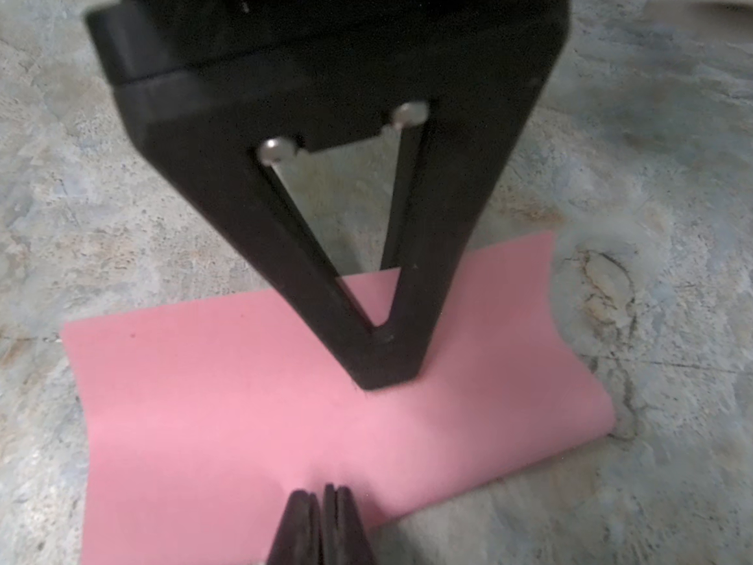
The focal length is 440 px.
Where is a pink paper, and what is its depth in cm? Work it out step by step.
Position in the image: (226, 412)
Opposite edges: (91, 458), (583, 365)
Size in the image = √((583 - 91)² + (458 - 365)²) = 501 px
True size ≈ 12.7 cm
Distance = focal length × true size / size in the image = 440 × 12.7 / 501 = 11.2 cm
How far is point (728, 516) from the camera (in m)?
0.10
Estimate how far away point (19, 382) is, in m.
0.12
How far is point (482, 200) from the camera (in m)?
0.08
